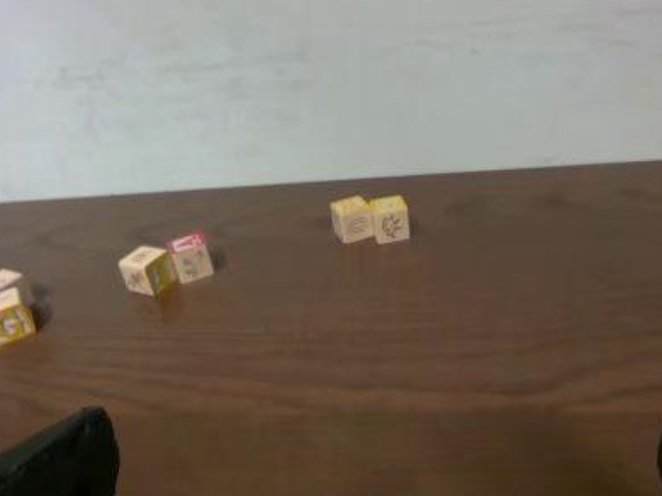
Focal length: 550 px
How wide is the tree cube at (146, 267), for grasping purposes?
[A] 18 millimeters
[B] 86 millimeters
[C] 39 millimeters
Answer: C
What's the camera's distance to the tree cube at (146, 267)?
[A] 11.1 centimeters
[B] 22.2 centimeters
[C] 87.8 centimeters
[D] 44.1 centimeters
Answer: D
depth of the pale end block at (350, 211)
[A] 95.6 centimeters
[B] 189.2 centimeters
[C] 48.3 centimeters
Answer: C
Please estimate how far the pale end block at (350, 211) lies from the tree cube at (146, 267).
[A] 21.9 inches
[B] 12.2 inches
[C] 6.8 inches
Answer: C
